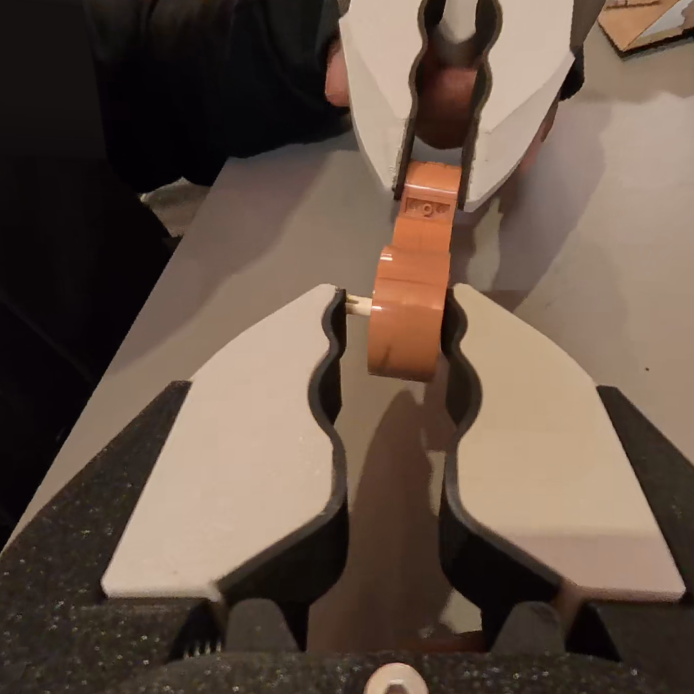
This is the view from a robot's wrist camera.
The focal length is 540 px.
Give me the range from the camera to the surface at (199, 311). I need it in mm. Approximately 296 mm.
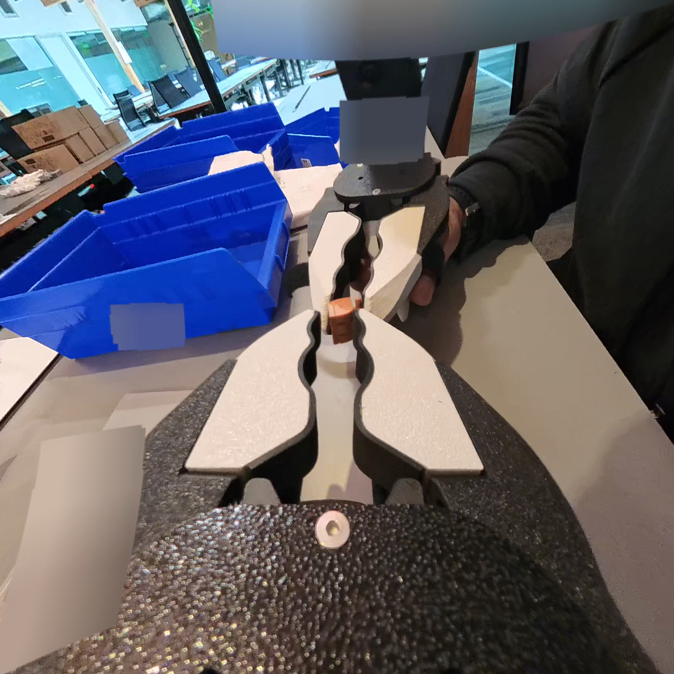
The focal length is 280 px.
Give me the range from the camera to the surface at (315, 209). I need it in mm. Approximately 208 mm.
